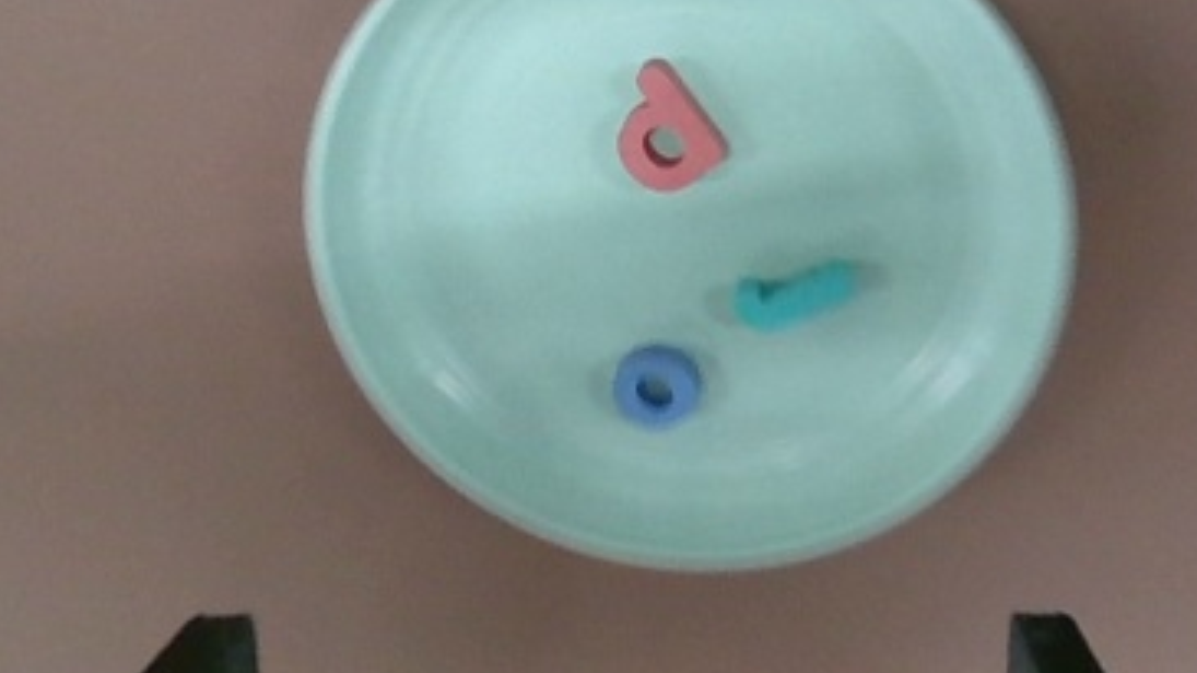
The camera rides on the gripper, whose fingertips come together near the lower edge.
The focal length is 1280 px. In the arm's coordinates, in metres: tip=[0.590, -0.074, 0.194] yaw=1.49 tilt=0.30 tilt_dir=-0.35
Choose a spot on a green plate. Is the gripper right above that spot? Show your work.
Green plate: pixel (493, 260)
Spot straight below the gripper: (736, 128)
Offset right in the picture ≈ -0.070 m
Offset up in the picture ≈ -0.040 m
Picture right, in the arm's axes = (cos(yaw), sin(yaw)) = (cos(1.49), sin(1.49)) = (0.081, 0.997)
Picture up, in the arm's axes = (-sin(yaw), cos(yaw)) = (-0.997, 0.081)
Move = offset right * picture right + offset up * picture up = -0.070 * (0.081, 0.997) + (-0.040) * (-0.997, 0.081) = (0.034, -0.073) m
Goal = tip + move = (0.590, -0.074) + (0.034, -0.073) = (0.624, -0.147) m
Distance to move = sqrt(0.034^2 + (-0.073)^2) = 0.081 m
Lined up (within 0.02 m)? 0.081 >= 0.02, so no
